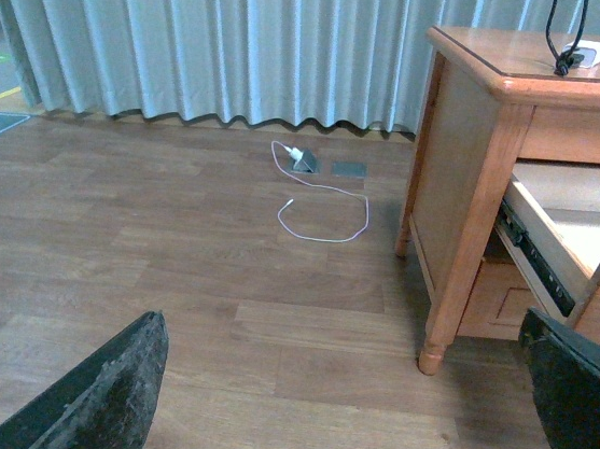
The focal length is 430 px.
[request] How much farther from the viewer is the spot at column 178, row 364 than the spot at column 433, row 443, in cm? Roughly is fine. Number only.
[reply] 11
[request] How much farther from the viewer is the spot at column 273, row 87 than the spot at column 428, row 419, in cm? Roughly is fine. Number only.
[reply] 105
[request] How much farther from the viewer is the spot at column 207, row 271 than the spot at column 22, row 334, in cm? Roughly is fine. Number only.
[reply] 18
[request] What distance separates the spot at column 227, row 262 from the camera, in cm? Roughly is fine. Number only.
[reply] 101
